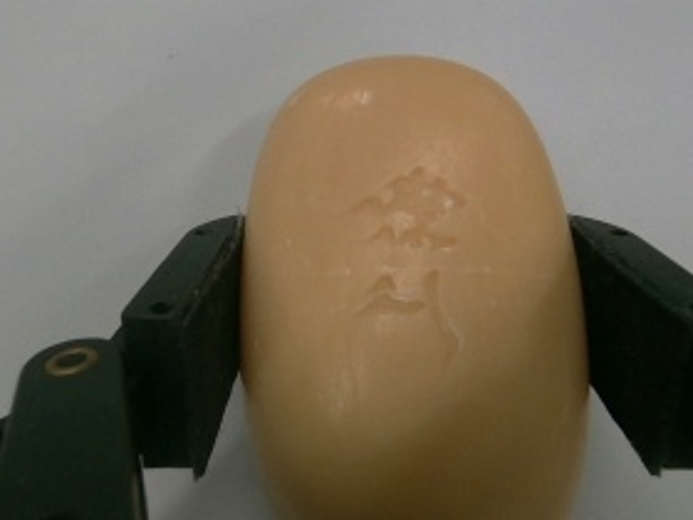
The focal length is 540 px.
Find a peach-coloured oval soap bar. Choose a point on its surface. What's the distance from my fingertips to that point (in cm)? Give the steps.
Where the fingertips would meet: pixel (392, 258), depth ≈ 11.4 cm
Peach-coloured oval soap bar: pixel (414, 342), depth ≈ 7.0 cm
Ahead = object depth − fingertip depth = 7.0 − 11.4 = -4.4 cm
Right of the fingertips ≈ -0.1 cm
Down from the fingertips ≈ 0.8 cm
Distance = √(ahead² + right² + down²) = √((-4.4)² + (-0.1)² + 0.8²) = 4.5 cm
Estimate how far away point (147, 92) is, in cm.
14.3
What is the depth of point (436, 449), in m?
0.07
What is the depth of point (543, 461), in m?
0.07
